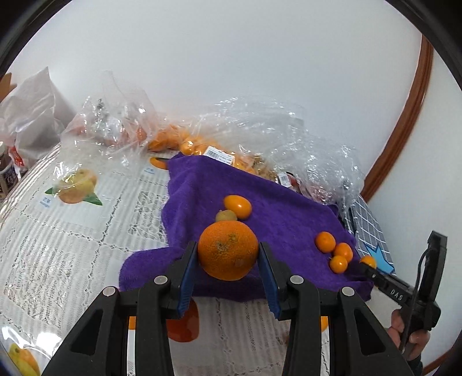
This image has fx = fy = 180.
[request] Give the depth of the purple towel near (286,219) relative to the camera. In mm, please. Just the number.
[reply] 315
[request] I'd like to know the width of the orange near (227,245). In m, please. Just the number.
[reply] 0.039
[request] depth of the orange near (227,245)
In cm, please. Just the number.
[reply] 10.5
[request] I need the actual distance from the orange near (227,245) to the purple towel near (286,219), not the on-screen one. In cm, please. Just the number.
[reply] 23.5
